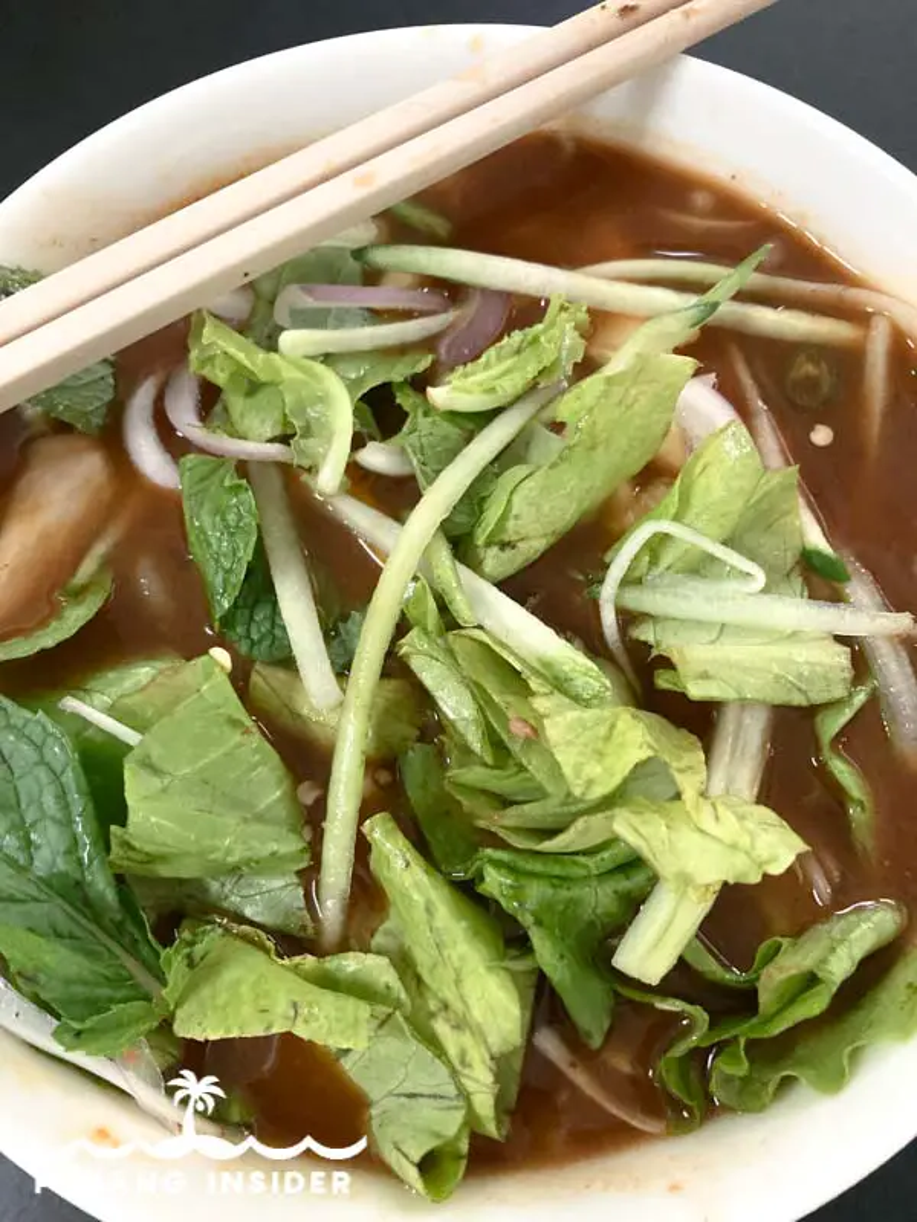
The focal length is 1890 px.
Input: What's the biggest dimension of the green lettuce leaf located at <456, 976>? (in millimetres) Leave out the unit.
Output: 54
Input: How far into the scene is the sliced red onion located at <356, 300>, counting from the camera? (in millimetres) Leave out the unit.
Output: 342
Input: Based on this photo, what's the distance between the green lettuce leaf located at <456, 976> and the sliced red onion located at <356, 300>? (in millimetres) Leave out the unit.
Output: 123
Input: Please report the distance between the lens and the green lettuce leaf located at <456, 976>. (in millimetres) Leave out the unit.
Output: 301
